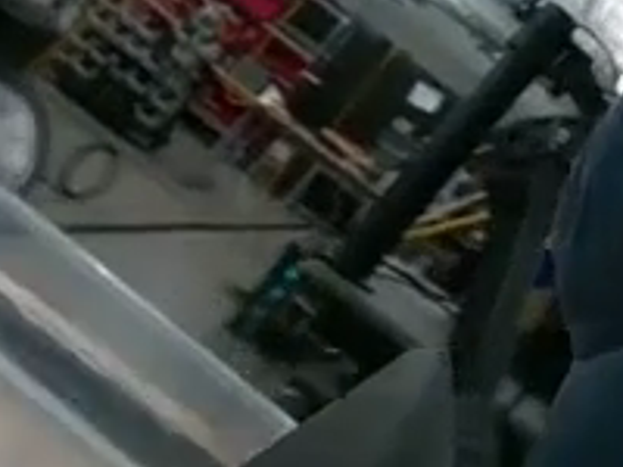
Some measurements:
What distance separates the point at 291,17 from the camera?
(A) 81.0 inches
(B) 37.0 inches
(C) 177.3 inches
(C) 177.3 inches
What distance separates the point at 151,104 from the camera?
(A) 173.6 inches
(B) 91.3 inches
(A) 173.6 inches
What distance separates the point at 303,456 from the camera?
(A) 6.9 inches
(B) 3.2 inches
(B) 3.2 inches
What distance separates the point at 14,250 from the camera?
(A) 24.7 inches
(B) 12.8 inches
(A) 24.7 inches
